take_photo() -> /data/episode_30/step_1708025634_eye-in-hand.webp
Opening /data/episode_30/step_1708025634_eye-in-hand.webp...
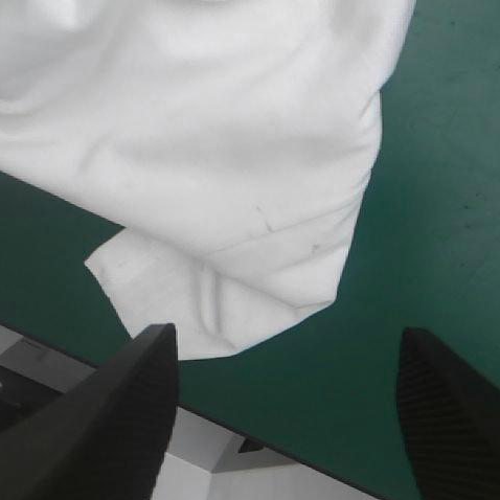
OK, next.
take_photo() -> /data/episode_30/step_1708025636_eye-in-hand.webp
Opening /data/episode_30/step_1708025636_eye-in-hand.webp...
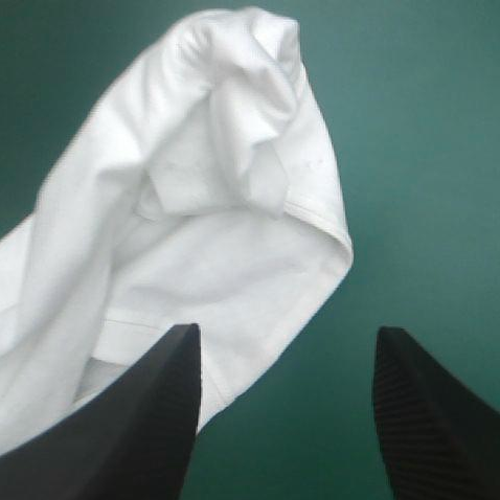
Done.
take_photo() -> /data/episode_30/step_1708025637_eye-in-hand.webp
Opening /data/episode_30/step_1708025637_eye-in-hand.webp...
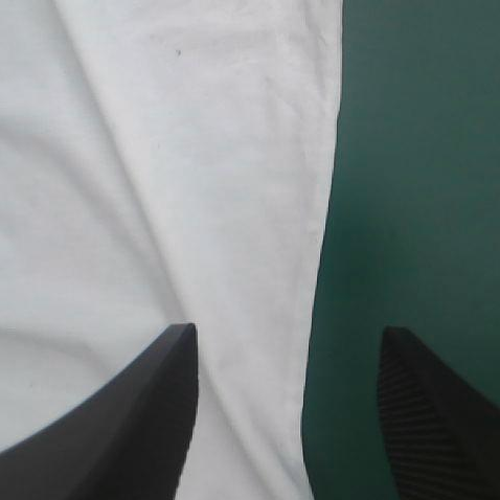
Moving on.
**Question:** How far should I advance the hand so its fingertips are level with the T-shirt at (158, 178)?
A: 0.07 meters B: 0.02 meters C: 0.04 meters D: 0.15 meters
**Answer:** D: 0.15 meters

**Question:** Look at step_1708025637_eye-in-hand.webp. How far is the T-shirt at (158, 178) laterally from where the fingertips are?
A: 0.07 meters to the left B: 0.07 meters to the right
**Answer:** A: 0.07 meters to the left

